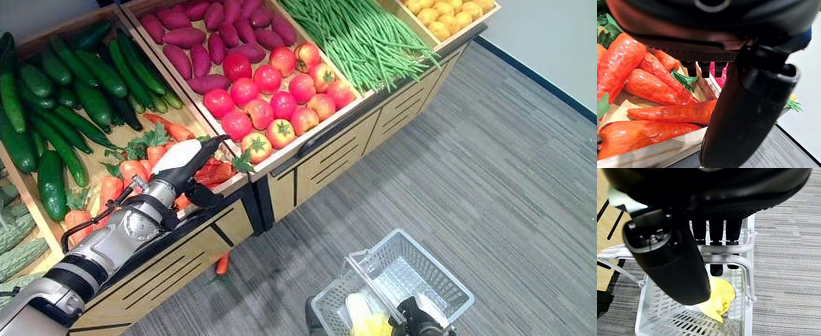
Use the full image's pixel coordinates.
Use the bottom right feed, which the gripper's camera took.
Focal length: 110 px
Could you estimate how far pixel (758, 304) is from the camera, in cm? It's 54.9 cm away.
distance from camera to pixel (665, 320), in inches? Its depth is about 12.8 in.
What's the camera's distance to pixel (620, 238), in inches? Its depth is about 23.9 in.
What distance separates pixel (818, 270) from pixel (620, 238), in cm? It's about 111.5 cm.
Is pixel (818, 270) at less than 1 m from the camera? yes
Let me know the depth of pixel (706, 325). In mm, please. The depth is 313 mm.
